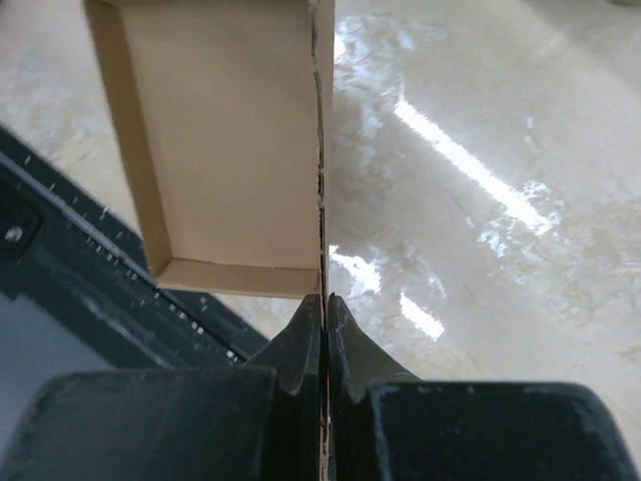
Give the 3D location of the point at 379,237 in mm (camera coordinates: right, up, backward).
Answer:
(49, 8, -382)

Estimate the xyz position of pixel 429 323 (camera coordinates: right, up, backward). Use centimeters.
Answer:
(10.1, -7.7, -39.5)

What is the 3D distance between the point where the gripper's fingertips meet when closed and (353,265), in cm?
24.4

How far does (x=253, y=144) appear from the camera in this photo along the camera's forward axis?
26.3 centimetres

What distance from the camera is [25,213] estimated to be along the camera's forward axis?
0.42 meters

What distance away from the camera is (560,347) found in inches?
14.98

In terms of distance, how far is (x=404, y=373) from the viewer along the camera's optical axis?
33 mm

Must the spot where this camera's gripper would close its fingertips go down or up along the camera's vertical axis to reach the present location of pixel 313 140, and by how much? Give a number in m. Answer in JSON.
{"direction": "up", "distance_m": 0.088}

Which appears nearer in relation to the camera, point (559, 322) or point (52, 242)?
point (559, 322)

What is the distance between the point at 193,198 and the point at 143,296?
0.20 metres

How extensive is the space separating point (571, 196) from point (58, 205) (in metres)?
0.51

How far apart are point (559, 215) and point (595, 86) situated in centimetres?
11.0

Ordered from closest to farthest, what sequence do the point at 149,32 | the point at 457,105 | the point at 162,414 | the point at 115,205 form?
the point at 162,414 < the point at 149,32 < the point at 457,105 < the point at 115,205

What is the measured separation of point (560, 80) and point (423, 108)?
0.11 m

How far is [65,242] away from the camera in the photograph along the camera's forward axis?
43.0 cm

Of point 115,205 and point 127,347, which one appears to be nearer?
point 115,205

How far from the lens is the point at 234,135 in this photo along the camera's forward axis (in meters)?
0.26

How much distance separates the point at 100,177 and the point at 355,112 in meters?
0.27

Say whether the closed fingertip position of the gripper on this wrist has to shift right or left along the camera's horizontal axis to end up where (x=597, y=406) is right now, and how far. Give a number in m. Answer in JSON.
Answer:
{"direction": "right", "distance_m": 0.023}

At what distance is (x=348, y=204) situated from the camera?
1.242ft

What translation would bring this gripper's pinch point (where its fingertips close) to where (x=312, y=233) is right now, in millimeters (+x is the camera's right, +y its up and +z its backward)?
(-10, 27, -151)

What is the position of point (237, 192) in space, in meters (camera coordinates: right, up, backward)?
(-0.065, 0.039, -0.284)

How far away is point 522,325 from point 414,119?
22.2 cm

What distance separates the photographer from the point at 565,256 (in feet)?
1.18

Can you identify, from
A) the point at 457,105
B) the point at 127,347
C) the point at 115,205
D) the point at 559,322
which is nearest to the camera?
the point at 457,105

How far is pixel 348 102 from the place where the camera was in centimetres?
35.6
